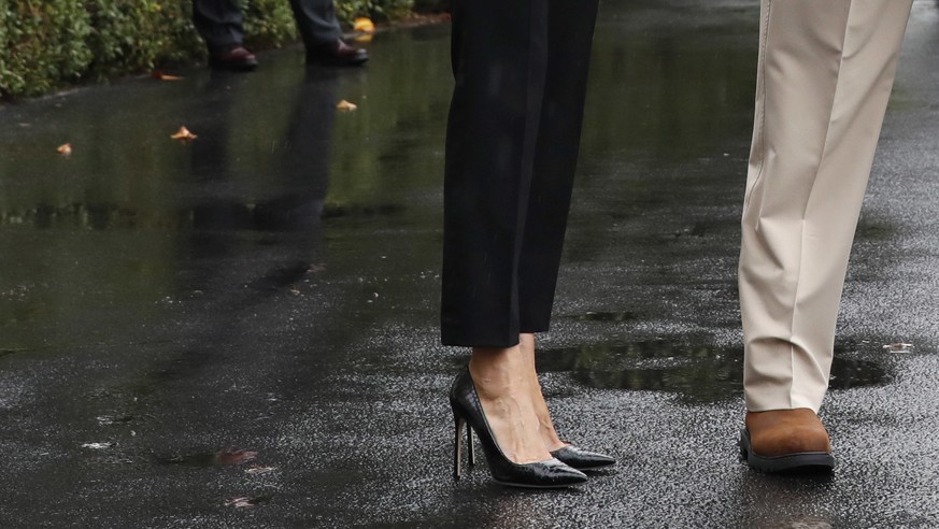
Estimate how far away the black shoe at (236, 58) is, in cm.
2039.1
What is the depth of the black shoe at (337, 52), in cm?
2098.4
